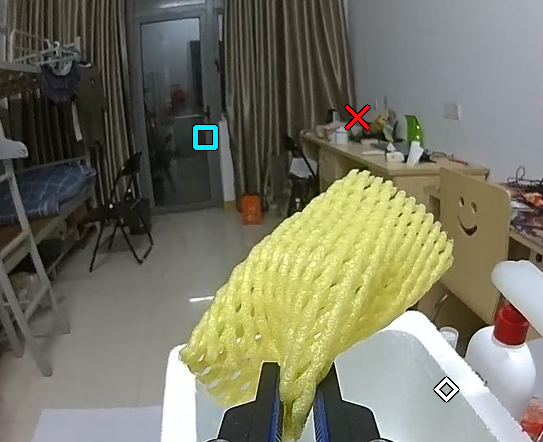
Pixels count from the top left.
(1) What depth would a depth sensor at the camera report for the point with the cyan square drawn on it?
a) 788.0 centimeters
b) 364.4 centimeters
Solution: b
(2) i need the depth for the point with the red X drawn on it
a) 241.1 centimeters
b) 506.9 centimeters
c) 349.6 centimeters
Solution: c
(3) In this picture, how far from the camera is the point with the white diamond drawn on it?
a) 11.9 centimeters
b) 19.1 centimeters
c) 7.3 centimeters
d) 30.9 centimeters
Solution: b
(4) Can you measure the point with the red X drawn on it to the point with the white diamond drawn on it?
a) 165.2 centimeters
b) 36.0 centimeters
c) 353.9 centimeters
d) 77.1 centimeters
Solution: c
